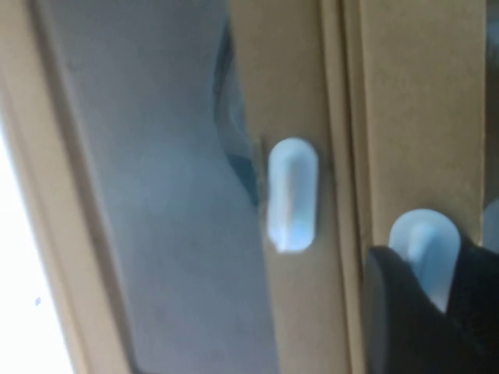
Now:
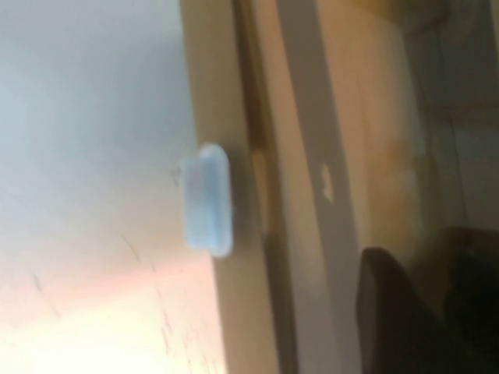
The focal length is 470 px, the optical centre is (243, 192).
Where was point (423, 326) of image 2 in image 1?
on the gripper
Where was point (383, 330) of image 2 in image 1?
on the gripper
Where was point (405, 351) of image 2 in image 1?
on the gripper
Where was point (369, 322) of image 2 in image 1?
on the gripper
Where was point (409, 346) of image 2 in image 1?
on the gripper
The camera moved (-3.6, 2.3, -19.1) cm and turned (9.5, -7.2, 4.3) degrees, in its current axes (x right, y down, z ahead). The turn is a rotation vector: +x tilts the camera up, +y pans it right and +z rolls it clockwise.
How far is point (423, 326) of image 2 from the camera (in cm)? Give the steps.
In image 1: it moves with the camera, so can't triangulate
Depth by eye ~ 7.9 cm
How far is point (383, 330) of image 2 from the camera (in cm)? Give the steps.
In image 1: it moves with the camera, so can't triangulate
Depth by eye ~ 7.8 cm
